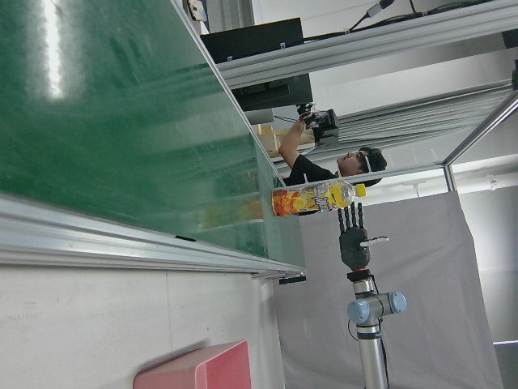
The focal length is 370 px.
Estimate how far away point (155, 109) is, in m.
0.295
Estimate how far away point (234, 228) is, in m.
0.491
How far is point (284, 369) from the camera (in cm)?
174.9
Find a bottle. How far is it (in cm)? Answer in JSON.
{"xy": [329, 194], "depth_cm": 95.6}
